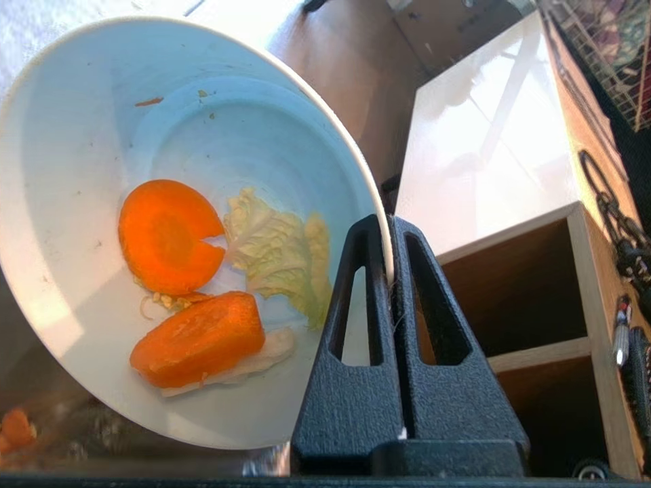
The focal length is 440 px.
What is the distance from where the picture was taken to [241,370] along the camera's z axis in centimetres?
15.1

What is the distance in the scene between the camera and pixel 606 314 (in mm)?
387

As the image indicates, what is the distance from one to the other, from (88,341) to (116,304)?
17 millimetres

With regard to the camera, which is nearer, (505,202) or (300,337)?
(300,337)

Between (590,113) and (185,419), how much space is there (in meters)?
0.885

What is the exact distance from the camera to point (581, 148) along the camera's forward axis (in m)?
0.625

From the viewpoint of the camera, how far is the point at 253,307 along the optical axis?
15.2 centimetres

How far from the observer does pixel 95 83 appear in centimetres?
12.7

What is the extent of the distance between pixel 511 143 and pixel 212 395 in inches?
26.13

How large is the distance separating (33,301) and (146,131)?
6.5 cm

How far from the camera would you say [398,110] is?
4.285 ft

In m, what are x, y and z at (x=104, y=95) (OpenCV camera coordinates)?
(-0.066, -0.044, 0.134)

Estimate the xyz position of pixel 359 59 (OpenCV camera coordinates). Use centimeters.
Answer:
(9.8, -53.4, 125.6)

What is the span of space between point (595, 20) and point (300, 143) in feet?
3.089

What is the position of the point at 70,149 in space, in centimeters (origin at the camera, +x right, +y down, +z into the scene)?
(-8.1, -3.0, 14.2)

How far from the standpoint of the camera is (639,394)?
32.3cm

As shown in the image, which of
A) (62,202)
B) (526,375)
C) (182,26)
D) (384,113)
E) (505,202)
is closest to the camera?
(182,26)

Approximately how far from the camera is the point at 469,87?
0.938 meters

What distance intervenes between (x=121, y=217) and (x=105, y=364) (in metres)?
0.053

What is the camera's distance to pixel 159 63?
0.127m

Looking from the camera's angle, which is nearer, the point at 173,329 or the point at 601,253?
the point at 173,329

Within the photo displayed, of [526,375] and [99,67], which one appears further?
[526,375]

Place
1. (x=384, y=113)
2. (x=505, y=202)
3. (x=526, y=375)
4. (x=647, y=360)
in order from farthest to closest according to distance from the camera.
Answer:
(x=384, y=113) > (x=505, y=202) > (x=526, y=375) > (x=647, y=360)
